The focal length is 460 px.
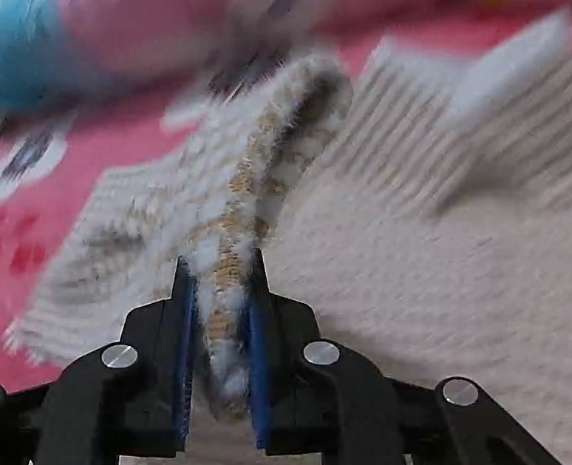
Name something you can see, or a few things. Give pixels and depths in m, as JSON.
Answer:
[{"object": "checked jacket", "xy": [552, 298], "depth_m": 0.216}, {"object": "collar", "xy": [508, 82], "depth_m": 0.280}]

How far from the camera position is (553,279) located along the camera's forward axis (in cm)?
22.3

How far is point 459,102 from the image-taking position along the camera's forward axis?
30.5cm

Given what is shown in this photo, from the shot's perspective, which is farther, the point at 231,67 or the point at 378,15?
the point at 231,67

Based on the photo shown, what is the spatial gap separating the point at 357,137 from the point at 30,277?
39.2cm

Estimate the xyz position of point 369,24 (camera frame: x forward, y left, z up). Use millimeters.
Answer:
(521, -112, 253)

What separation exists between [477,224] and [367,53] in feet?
0.96

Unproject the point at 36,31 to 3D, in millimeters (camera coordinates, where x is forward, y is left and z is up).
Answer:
(554, 366, 291)

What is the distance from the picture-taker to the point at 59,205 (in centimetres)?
56.0

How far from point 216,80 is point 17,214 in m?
0.36

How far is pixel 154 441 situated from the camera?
67 millimetres

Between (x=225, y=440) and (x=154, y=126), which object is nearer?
(x=225, y=440)

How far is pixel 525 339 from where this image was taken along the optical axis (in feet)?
0.69

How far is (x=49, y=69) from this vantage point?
0.61m

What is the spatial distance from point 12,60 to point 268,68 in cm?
43.7

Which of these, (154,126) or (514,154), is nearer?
(514,154)

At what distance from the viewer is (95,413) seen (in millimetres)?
63

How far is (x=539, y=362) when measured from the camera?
200mm
